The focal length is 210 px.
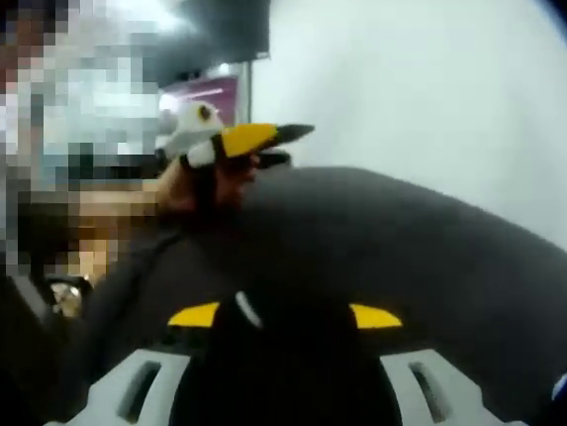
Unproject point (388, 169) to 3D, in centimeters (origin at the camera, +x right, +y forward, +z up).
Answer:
(35.8, 64.2, 14.7)

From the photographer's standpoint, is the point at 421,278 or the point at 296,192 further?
the point at 296,192

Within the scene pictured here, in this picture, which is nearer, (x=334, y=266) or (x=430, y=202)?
(x=334, y=266)

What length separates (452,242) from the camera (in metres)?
0.201

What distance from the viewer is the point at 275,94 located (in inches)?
57.98

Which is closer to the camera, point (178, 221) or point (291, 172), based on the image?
point (178, 221)

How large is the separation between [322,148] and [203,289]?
1003 mm

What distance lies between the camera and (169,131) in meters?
0.222

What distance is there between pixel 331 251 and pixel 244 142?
0.442ft

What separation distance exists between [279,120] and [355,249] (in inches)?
58.37

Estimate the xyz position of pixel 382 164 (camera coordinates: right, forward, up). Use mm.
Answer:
(349, 667, 169)

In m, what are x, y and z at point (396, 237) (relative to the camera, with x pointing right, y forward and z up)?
(0.134, 0.223, -0.029)

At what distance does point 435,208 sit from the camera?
32.5 cm

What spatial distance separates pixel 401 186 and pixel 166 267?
1.804ft

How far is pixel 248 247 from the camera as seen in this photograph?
20.9 centimetres

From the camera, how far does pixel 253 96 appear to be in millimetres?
2082

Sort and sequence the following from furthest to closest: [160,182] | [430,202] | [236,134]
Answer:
[430,202], [160,182], [236,134]

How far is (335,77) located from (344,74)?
0.067 metres

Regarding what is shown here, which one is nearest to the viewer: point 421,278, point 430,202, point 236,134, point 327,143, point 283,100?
point 421,278

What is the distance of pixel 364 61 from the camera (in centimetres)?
59.3

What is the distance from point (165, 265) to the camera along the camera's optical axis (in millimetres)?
171

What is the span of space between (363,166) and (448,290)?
28.03 inches

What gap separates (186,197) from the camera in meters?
0.263
